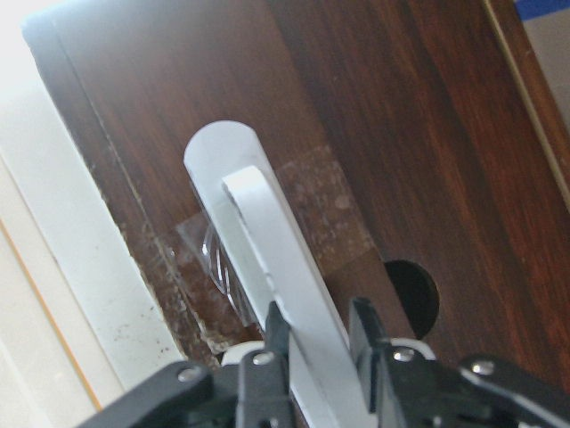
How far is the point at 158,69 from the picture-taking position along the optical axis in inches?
6.60

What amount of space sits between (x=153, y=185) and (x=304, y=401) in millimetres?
100

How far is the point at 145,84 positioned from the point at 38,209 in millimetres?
66

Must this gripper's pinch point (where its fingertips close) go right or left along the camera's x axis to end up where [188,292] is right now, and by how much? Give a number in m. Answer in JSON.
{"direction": "left", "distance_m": 0.054}

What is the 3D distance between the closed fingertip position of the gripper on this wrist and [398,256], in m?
0.05

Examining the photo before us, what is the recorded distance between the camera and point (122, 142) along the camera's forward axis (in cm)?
16.6

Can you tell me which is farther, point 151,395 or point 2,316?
point 2,316

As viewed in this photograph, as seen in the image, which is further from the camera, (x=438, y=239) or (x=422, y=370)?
(x=438, y=239)

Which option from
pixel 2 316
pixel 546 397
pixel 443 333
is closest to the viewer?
pixel 546 397

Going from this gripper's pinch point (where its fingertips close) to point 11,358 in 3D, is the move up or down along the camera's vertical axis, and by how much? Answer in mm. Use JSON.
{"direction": "down", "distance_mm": 20}

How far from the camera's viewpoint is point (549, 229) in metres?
0.20

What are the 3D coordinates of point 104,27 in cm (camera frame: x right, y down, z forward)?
(-7.4, -7.3, 16.4)

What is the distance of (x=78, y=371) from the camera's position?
17.0 cm

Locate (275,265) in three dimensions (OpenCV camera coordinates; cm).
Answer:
(-0.5, 1.7, 13.8)

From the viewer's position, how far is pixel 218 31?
172mm

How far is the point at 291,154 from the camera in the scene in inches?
7.02

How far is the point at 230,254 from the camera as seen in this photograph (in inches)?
6.43

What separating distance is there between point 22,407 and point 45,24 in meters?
0.15

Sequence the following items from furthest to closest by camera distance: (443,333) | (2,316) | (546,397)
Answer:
(443,333) > (2,316) > (546,397)

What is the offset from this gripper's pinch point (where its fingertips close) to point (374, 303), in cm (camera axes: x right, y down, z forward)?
(2.5, 0.2, 2.6)

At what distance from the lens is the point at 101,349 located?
0.17 meters

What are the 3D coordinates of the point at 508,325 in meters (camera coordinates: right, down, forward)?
(0.102, 0.054, 0.197)

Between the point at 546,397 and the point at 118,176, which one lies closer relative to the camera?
the point at 546,397

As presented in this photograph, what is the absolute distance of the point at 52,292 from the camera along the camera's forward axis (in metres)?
0.17

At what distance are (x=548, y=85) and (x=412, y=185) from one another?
3.28 inches

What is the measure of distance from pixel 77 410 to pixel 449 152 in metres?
0.19

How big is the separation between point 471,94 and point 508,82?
2.0cm
